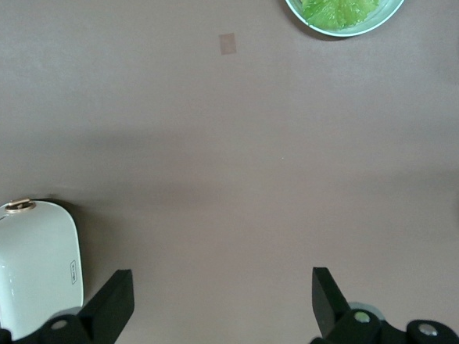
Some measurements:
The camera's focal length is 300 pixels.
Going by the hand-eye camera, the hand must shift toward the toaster down.
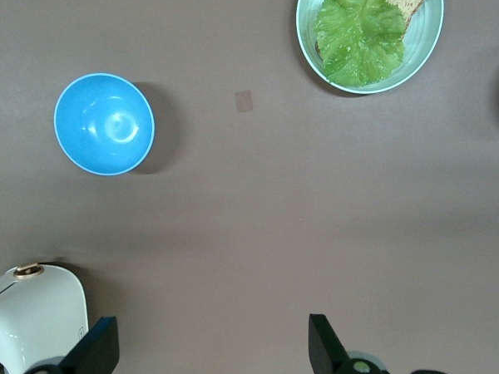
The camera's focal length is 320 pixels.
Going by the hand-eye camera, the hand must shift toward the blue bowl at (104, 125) up.
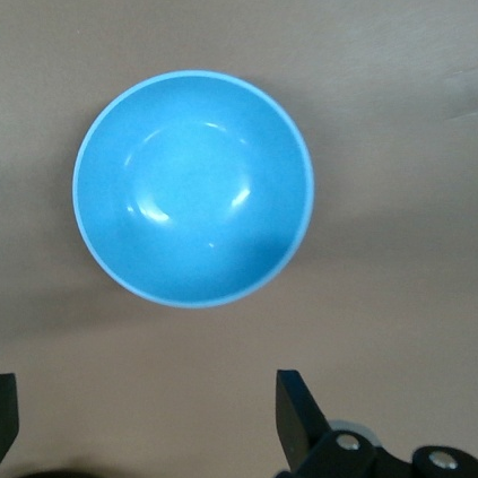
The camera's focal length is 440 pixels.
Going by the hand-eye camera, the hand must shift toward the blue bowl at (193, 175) up.
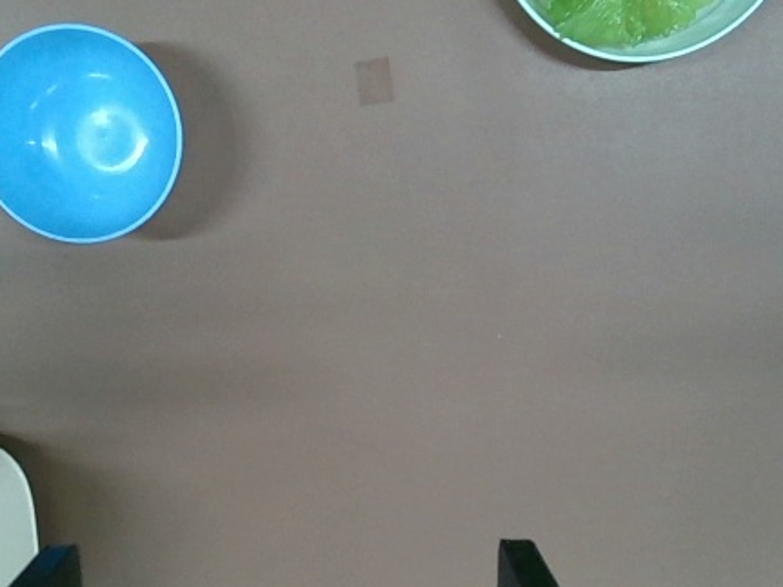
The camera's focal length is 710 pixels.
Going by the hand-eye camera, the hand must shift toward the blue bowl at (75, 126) up.
